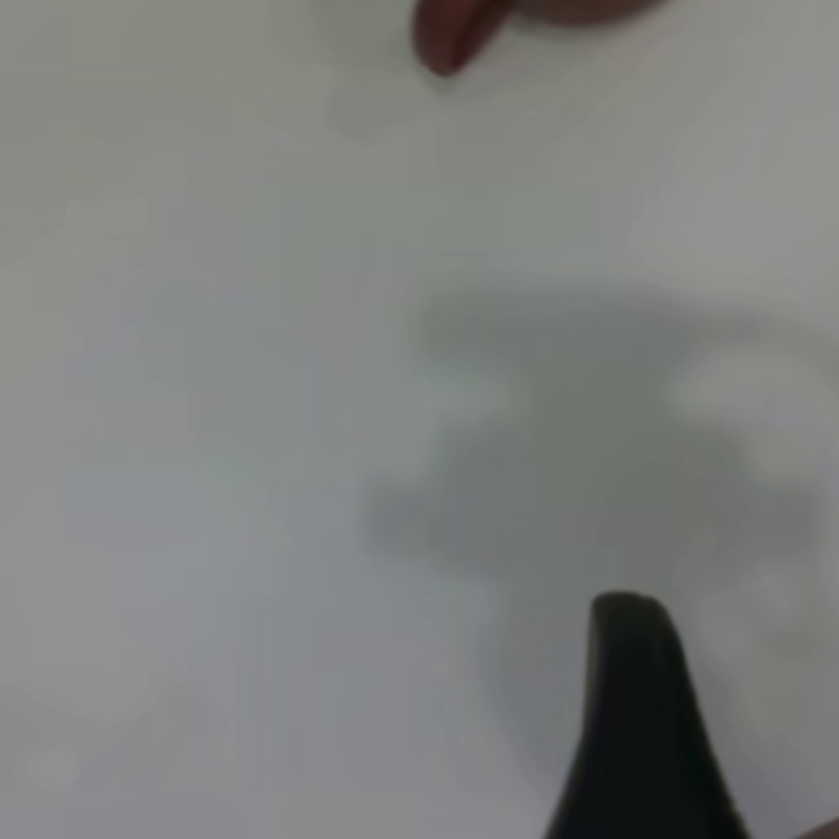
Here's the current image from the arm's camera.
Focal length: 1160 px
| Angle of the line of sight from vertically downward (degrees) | 10 |
